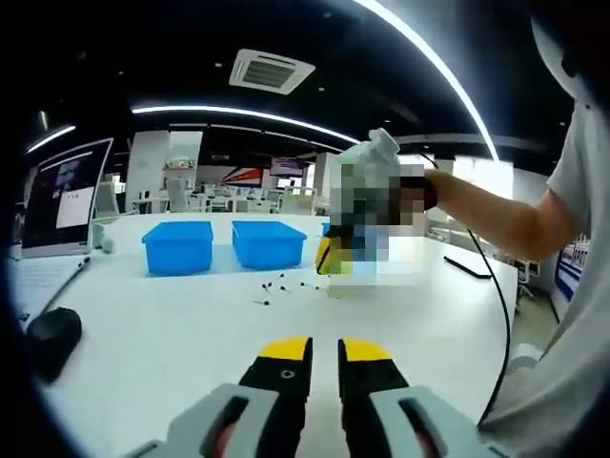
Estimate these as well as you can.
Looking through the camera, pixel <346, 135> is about 424 cm away.
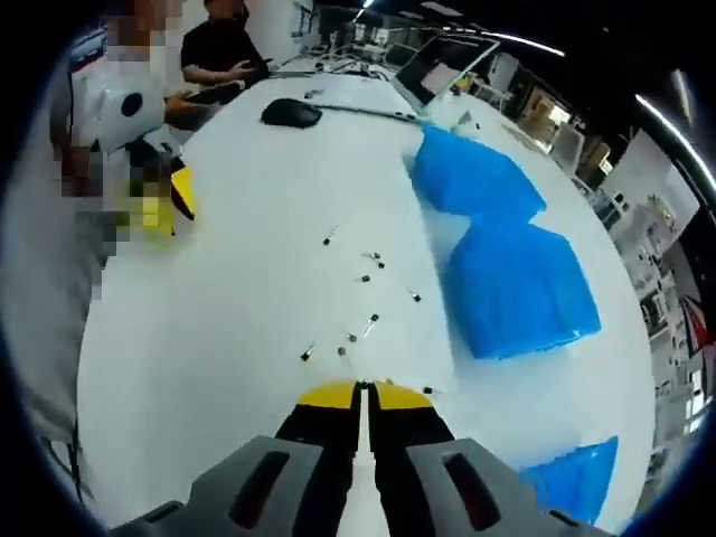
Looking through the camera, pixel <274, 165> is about 24 cm away.
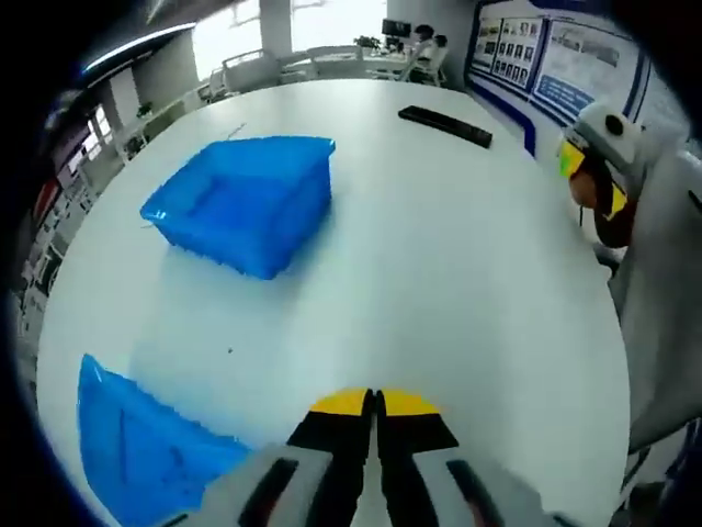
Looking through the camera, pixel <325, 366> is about 13 cm away.
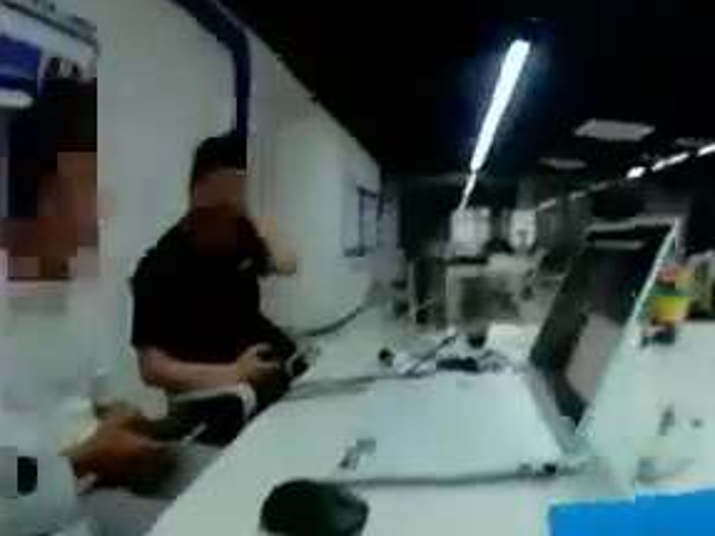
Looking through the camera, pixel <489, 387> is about 74 cm away.
